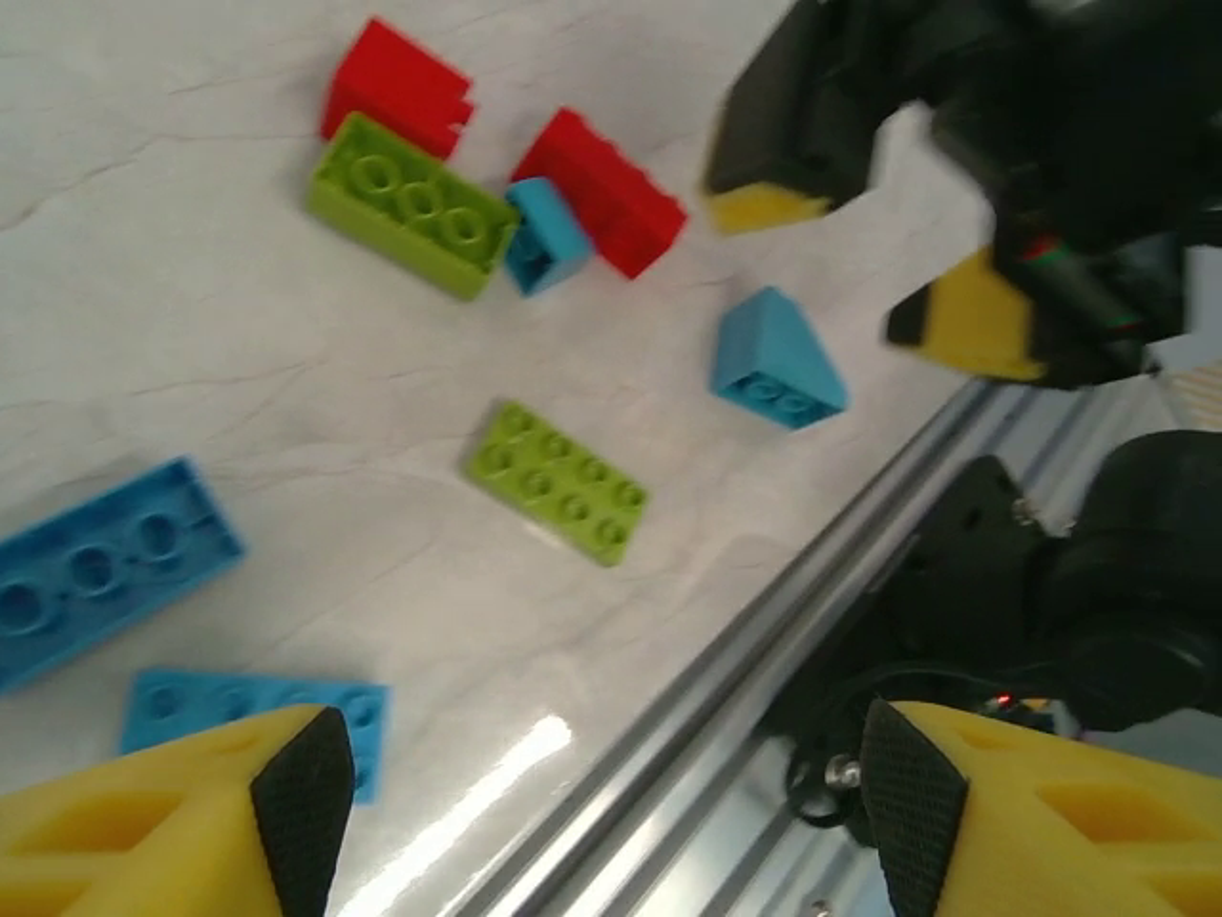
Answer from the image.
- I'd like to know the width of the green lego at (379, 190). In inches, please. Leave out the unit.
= 1.4
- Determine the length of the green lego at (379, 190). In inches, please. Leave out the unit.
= 2.5
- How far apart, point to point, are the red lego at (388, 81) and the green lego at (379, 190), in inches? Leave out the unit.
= 1.4
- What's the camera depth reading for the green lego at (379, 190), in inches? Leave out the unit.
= 9.5
